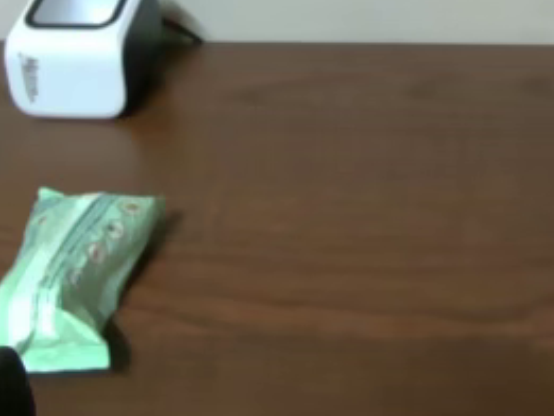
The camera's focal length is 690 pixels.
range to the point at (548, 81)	50.1 centimetres
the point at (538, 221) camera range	36.6 centimetres
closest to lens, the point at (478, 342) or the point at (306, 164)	the point at (478, 342)
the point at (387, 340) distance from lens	31.0 centimetres
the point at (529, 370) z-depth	28.6 centimetres
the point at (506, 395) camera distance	27.8 centimetres
